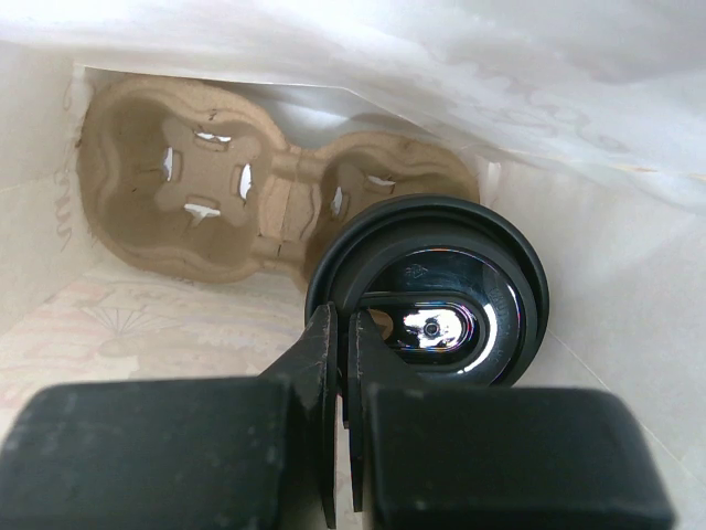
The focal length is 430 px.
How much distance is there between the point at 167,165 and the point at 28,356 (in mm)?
132

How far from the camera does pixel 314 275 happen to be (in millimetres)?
150

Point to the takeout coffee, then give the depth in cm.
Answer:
[432, 294], 14.5 cm

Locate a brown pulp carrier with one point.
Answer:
(221,182)

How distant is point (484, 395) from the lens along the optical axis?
3.4cm

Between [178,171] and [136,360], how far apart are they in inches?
4.94

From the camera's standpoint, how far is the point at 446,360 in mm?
153

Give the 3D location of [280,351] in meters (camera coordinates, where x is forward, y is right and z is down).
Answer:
(0.223, -0.038, 0.045)

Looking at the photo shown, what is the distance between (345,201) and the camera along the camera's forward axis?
0.923 feet

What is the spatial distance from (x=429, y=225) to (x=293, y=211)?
15.1 centimetres

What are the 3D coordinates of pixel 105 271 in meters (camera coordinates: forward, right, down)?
(0.267, -0.155, 0.004)

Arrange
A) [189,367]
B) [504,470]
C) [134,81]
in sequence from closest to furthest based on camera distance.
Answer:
1. [504,470]
2. [189,367]
3. [134,81]

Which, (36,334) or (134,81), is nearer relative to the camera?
(36,334)

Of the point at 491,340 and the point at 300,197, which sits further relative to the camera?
the point at 300,197

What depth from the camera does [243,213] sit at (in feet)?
0.915

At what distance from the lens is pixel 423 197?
0.481 ft

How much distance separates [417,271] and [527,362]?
52 mm

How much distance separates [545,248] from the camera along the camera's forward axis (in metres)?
0.189

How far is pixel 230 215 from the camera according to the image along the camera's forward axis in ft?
0.915
